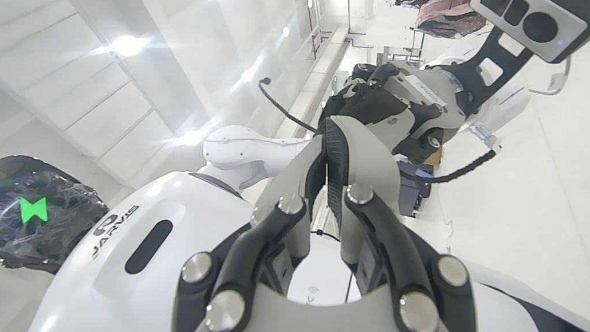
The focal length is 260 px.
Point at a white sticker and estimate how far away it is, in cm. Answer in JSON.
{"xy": [412, 80], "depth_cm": 19.6}
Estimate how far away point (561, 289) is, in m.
1.222
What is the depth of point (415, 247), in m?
0.069
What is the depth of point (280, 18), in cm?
569.1
